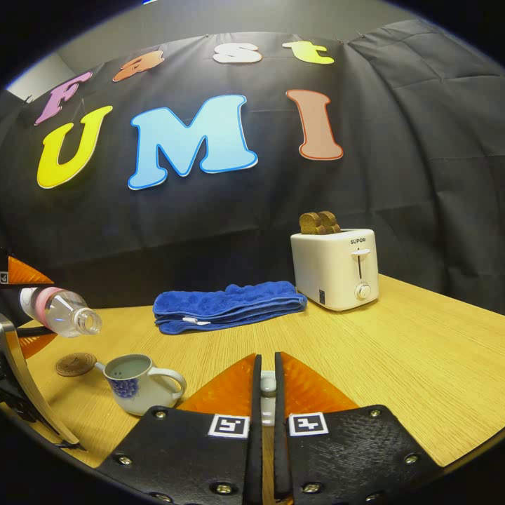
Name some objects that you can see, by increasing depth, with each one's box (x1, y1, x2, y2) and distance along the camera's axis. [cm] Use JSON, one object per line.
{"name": "white blue mug", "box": [95, 354, 187, 416], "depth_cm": 15.7}
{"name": "white toaster", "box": [290, 229, 379, 311], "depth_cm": 39.2}
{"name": "blue towel", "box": [153, 281, 307, 335], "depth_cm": 44.1}
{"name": "blue letter M", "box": [128, 95, 257, 190], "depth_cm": 54.9}

